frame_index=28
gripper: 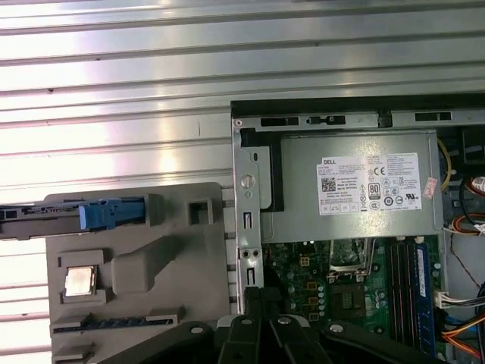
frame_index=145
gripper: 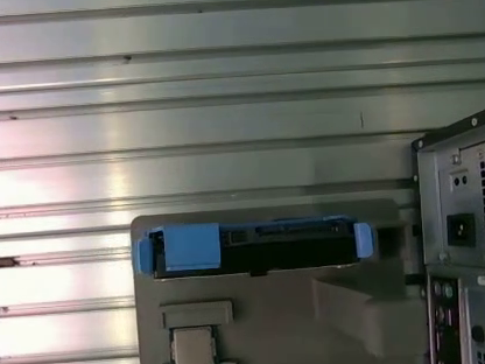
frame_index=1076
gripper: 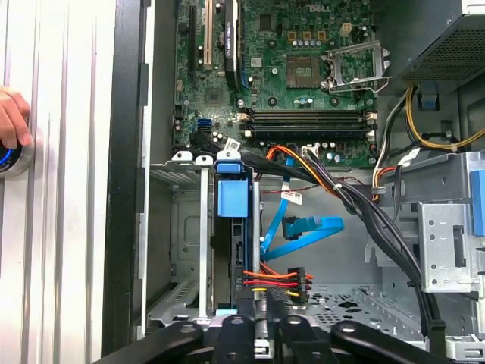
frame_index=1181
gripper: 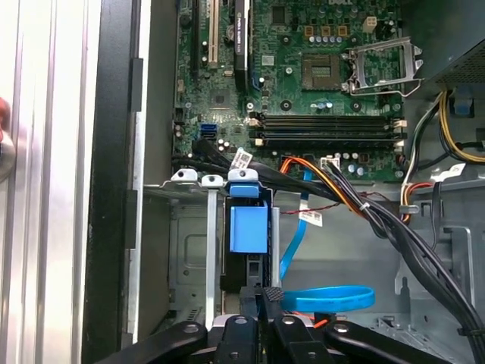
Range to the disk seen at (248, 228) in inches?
Maybe 6.8 inches.
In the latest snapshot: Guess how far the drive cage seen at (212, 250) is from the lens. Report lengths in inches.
Close to 6.9 inches.
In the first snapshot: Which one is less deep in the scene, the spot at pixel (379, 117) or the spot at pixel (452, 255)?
The spot at pixel (379, 117) is the nearer one.
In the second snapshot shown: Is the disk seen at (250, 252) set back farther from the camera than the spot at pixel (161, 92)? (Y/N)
N
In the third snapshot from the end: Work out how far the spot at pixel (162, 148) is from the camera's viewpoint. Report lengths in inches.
15.0 inches from the camera.
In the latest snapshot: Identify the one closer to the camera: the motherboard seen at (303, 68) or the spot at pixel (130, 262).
The spot at pixel (130, 262), it seems.
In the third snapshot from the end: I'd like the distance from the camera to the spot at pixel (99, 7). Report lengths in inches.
Looks like 15.3 inches.
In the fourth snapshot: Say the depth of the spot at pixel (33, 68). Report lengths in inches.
Looks like 14.0 inches.
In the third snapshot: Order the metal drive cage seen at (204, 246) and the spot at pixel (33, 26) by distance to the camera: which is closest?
The metal drive cage seen at (204, 246) is nearer.
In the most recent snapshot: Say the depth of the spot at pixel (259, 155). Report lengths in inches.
Estimated at 12.5 inches.
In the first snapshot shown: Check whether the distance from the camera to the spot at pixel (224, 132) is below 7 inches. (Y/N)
N
